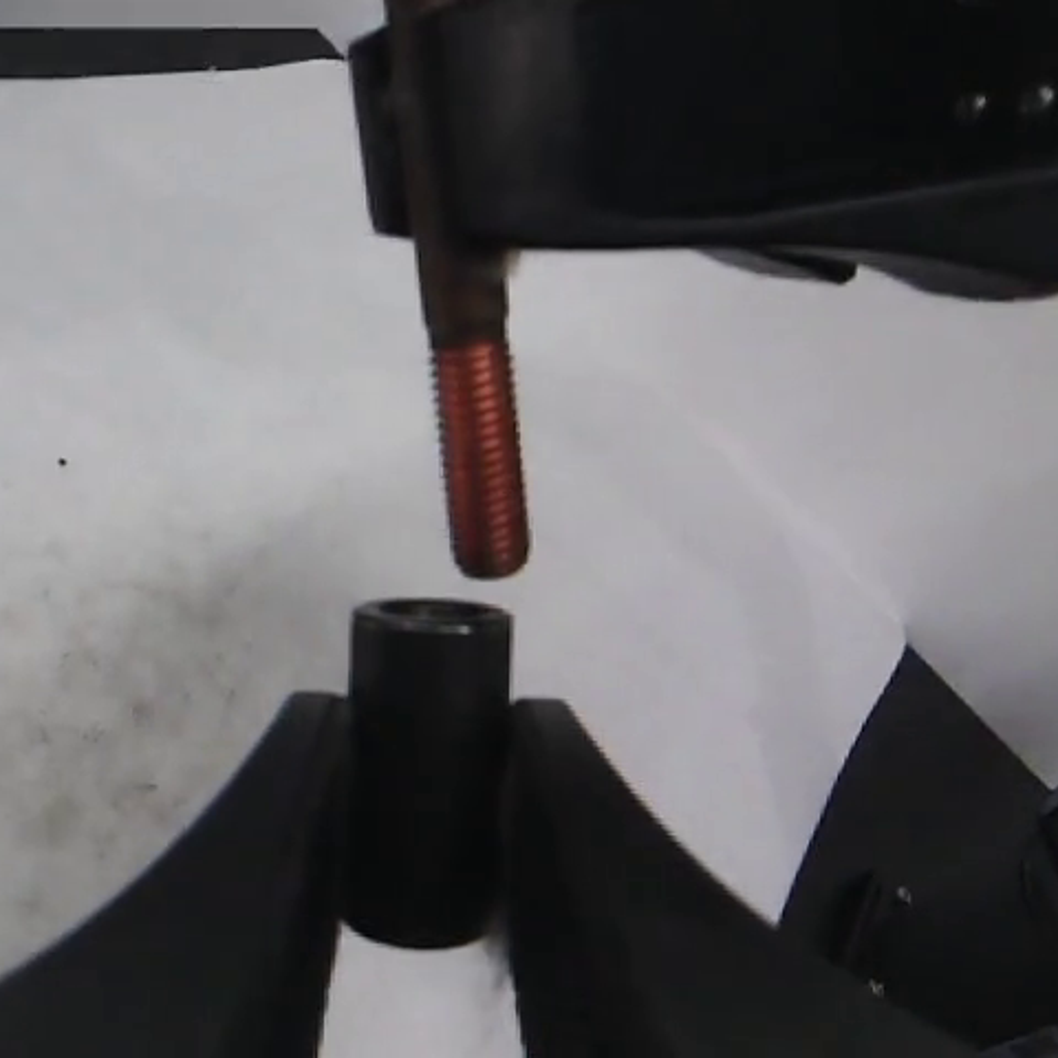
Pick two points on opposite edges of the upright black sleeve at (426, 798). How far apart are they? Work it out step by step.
Real size: about 3.5 cm
Edge pixels: (423, 949), (431, 601)
Apparent size = sqrt((431 - 423)^2 + (949 - 601)^2) = 348 px
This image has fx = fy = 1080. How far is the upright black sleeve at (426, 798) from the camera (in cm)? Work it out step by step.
Depth = focal length * real size / apparent size = 1080 * 3.5 / 348 = 10.9 cm
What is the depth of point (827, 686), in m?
0.664
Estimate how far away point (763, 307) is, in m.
0.747
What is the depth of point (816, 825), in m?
0.579
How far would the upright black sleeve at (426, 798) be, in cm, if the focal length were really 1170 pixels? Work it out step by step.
Depth = focal length * real size / apparent size = 1170 * 3.5 / 348 = 11.8 cm
